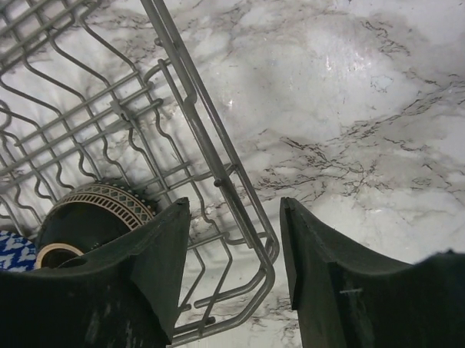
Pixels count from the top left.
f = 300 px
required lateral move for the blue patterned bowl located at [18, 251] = left
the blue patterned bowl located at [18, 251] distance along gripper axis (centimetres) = 4.5
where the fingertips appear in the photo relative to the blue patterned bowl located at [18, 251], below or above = above
